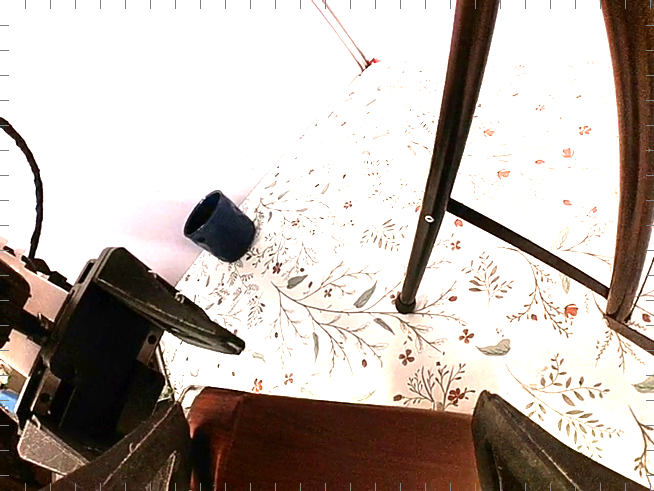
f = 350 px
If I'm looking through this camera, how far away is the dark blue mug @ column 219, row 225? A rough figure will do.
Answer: That's 50 centimetres.
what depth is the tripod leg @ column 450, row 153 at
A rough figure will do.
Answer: 13 centimetres or so.
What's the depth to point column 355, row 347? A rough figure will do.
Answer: 32 centimetres or so.
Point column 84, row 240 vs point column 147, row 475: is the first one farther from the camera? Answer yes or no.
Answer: yes
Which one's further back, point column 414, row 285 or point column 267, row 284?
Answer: That would be point column 267, row 284.
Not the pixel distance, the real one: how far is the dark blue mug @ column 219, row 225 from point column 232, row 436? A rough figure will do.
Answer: Estimated: 44 centimetres.
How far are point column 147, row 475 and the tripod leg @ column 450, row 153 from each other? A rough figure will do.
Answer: Roughly 15 centimetres in a straight line.
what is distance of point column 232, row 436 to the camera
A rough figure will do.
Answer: 9 centimetres or so.
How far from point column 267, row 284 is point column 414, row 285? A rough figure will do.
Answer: 25 centimetres or so.
